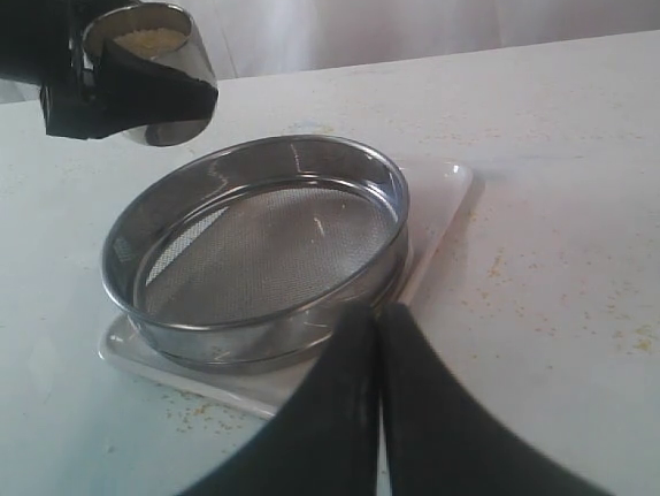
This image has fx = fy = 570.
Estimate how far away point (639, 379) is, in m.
0.290
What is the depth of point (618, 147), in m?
0.464
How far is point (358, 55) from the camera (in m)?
0.796
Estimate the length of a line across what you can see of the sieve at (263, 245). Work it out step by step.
Real size ≈ 19.6 cm
Edges: (137, 330), (390, 161)
Apparent size = √((390 − 137)² + (330 − 161)²) = 304 px
